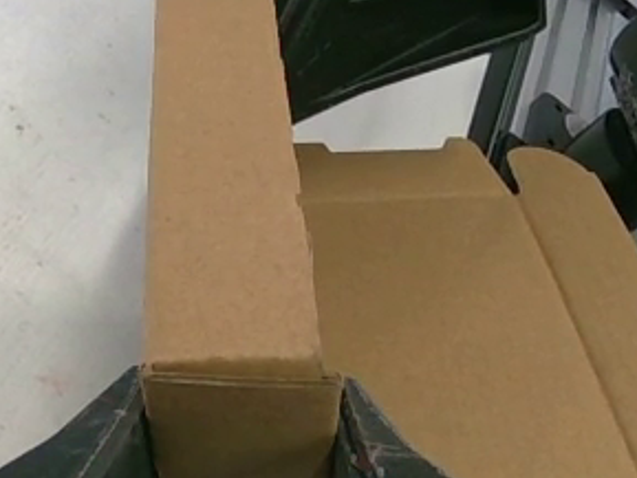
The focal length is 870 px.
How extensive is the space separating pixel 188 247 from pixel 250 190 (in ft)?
0.05

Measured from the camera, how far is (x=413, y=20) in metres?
0.23

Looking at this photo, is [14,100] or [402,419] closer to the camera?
[402,419]

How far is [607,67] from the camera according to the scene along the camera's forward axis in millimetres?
674

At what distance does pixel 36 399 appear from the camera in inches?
11.22

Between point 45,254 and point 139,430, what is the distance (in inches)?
8.63

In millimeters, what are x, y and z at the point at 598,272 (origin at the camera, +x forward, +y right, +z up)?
(238, 76, -9)

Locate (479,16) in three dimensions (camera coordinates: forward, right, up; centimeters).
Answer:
(24.0, 4.3, 6.0)

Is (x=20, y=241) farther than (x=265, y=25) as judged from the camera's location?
Yes

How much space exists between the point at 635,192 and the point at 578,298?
244 mm

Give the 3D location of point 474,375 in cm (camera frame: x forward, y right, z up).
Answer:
(21.1, 3.8, -3.3)

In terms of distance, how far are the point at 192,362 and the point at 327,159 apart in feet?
0.54

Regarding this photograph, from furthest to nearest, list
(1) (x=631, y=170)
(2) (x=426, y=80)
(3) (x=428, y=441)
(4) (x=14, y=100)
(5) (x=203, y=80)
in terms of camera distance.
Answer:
(2) (x=426, y=80) > (1) (x=631, y=170) > (4) (x=14, y=100) > (3) (x=428, y=441) > (5) (x=203, y=80)

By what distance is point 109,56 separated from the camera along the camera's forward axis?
15.39 inches

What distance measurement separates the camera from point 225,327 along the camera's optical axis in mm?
114

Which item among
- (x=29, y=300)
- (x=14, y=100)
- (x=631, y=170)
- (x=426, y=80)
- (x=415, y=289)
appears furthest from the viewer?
(x=426, y=80)

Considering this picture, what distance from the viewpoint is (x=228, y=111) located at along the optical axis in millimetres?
146

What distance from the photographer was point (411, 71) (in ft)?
0.77

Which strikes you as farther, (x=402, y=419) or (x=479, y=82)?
(x=479, y=82)

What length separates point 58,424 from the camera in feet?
0.94

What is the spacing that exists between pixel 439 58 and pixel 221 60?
3.69 inches

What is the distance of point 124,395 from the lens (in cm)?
12.5

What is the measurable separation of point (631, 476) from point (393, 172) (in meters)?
0.11
